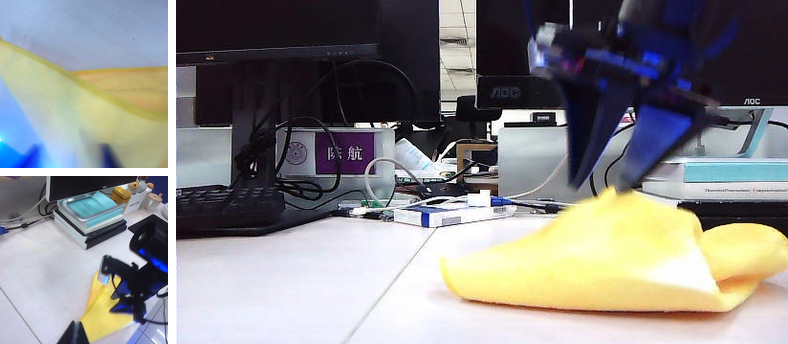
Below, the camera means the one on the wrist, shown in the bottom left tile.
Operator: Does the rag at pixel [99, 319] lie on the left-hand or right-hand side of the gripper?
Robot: Easy: right.
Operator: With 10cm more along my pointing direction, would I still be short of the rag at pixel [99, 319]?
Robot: Yes
